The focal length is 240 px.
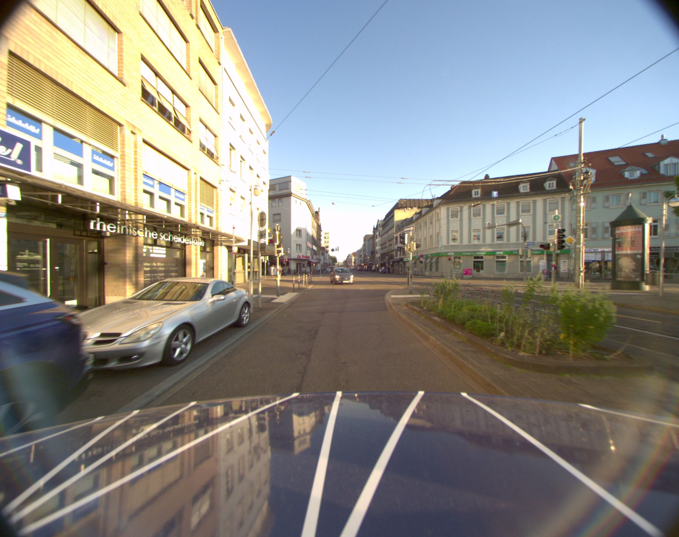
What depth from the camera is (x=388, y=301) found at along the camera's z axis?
11.0 meters

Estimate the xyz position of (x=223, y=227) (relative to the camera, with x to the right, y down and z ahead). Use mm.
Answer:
(-7384, -2606, 15462)

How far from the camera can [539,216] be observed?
32.4 meters

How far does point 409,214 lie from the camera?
69292 mm

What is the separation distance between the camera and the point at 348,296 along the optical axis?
1304cm

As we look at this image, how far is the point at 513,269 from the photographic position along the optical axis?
1319 inches

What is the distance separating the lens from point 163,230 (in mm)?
10168

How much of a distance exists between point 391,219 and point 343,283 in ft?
189

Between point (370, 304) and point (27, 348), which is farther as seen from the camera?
point (370, 304)

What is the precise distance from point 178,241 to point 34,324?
34.4 ft

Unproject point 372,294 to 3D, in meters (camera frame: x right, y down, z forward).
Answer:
(1.81, 1.49, 13.58)

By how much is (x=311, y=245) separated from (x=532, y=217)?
4367cm

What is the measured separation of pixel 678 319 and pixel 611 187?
33154 millimetres

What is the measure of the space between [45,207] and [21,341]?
6842mm

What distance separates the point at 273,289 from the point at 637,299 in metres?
19.1

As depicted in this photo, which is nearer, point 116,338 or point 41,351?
point 41,351

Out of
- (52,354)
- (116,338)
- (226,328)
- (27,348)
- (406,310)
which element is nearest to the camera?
(27,348)

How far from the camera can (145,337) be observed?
3.47 meters

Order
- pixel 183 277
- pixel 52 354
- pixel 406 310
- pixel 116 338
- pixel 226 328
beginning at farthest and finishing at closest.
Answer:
pixel 183 277, pixel 406 310, pixel 226 328, pixel 116 338, pixel 52 354

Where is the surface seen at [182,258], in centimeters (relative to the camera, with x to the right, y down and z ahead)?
(-776, -47, 1200)

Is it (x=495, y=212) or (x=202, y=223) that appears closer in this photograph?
(x=202, y=223)

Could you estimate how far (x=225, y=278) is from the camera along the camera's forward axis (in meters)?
15.6

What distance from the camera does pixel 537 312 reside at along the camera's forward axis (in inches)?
181
